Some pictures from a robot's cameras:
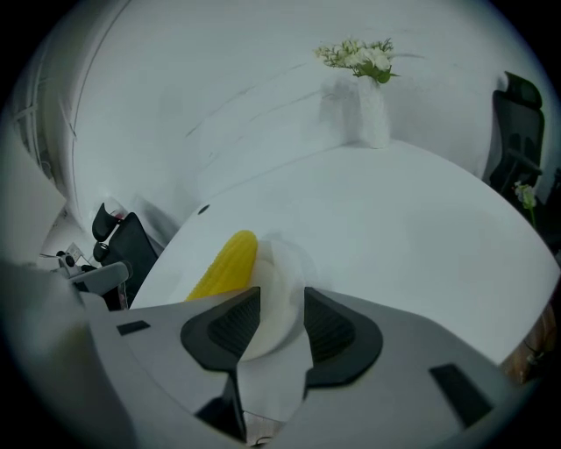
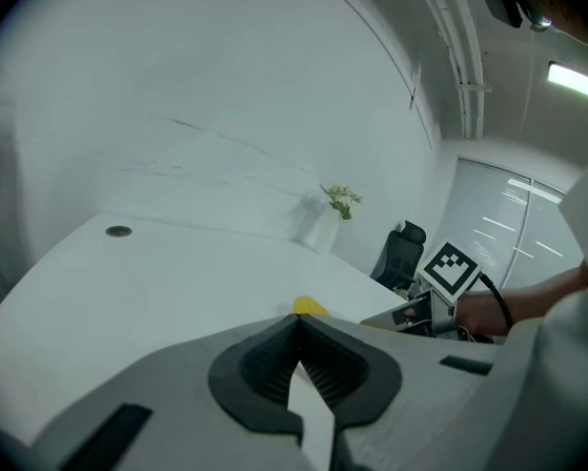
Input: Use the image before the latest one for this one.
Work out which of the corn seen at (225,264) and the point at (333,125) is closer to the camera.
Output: The corn seen at (225,264).
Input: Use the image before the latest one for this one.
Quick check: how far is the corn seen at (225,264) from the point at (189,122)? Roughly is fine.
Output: Approximately 64 cm.
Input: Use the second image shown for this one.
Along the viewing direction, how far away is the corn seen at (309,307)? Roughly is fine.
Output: Approximately 24 cm.
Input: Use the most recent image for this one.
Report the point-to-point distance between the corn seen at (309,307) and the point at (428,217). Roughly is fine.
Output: Approximately 248 cm.
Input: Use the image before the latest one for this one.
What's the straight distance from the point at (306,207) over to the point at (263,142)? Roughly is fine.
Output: Approximately 38 cm.
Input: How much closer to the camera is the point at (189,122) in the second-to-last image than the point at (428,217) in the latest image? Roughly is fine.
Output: 141 cm.
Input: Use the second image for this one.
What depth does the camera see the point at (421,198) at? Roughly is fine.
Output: Approximately 166 cm.
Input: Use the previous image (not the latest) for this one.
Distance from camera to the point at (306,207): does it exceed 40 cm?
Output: No.
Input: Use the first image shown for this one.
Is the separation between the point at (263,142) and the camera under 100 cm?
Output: Yes.
